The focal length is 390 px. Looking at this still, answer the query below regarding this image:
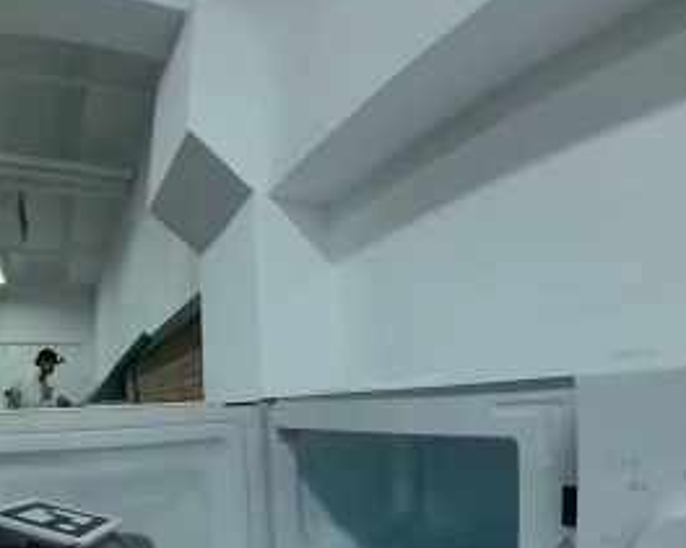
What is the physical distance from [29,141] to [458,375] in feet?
12.559

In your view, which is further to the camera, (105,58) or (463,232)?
(105,58)

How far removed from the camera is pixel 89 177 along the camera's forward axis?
283.1cm

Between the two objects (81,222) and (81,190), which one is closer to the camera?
(81,190)

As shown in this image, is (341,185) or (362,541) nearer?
(362,541)

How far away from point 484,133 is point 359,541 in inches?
26.30

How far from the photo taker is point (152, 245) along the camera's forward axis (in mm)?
2160

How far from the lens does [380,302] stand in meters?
0.814

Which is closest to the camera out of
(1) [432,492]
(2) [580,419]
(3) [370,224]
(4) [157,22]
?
(2) [580,419]

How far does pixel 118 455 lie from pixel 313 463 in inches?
9.34

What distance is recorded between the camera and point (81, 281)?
4717 millimetres

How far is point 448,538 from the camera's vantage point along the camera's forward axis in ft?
1.575

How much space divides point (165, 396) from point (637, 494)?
2579mm

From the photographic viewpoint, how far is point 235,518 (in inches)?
14.17

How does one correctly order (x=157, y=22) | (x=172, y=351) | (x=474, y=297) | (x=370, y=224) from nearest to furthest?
(x=474, y=297), (x=370, y=224), (x=157, y=22), (x=172, y=351)

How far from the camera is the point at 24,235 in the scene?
3.643 meters

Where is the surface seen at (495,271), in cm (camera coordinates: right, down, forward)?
(23.9, -1.0, 61.7)

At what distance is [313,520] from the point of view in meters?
0.426

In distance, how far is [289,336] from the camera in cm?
83.1

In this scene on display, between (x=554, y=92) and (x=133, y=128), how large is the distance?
126.47 inches

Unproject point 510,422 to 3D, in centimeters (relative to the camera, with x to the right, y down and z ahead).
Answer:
(10.0, 8.2, 21.2)

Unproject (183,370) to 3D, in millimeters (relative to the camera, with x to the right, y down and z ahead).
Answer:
(-882, 508, 1991)

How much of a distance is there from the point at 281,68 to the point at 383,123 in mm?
375
